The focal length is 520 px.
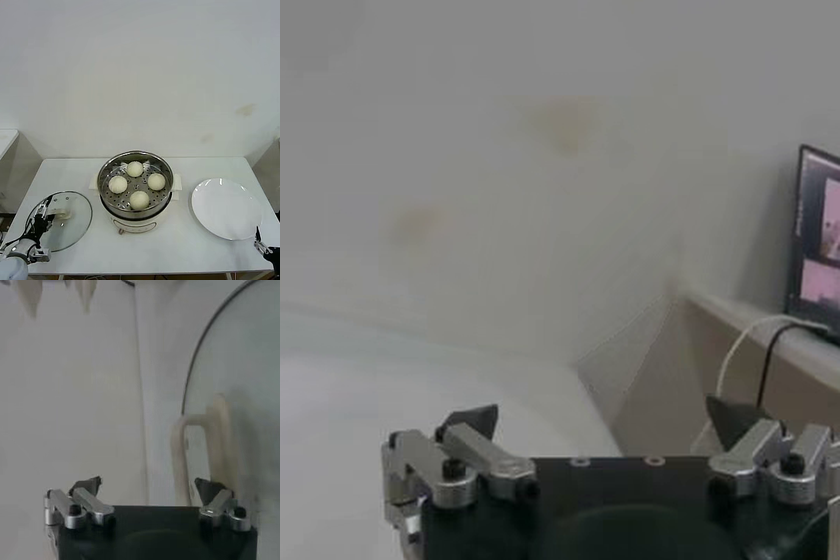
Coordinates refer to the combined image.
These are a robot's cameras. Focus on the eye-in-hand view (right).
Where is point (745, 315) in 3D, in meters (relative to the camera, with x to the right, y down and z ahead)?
(0.240, 0.046, 0.654)

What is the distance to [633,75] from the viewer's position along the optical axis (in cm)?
68.9

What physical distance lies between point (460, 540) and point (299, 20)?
2.147 feet

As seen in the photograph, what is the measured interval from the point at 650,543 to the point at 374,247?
2.013ft

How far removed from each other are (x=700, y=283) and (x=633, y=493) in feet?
2.188

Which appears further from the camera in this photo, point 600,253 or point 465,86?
point 600,253

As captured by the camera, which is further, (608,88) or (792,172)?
(792,172)

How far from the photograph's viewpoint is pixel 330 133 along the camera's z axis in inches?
24.78

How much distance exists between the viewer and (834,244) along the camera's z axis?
748 mm

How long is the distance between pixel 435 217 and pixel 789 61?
0.549 meters

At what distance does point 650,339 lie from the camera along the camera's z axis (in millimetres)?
780

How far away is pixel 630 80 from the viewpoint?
68.9 cm

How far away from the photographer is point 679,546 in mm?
120

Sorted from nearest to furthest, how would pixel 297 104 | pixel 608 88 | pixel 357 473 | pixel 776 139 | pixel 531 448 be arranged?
pixel 357 473, pixel 531 448, pixel 297 104, pixel 608 88, pixel 776 139

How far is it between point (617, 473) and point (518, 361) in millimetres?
566

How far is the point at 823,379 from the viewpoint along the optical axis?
1.524 feet

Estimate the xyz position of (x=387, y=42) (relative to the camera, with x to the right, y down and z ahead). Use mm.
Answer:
(-204, -280, 621)

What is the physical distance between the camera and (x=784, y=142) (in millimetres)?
759

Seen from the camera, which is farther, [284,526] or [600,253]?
[600,253]

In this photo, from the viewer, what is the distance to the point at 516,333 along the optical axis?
0.731 m

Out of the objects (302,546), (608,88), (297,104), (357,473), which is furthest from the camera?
(608,88)

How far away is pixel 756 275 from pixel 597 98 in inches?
14.41

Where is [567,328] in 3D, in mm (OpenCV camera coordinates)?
(12, 70, 747)
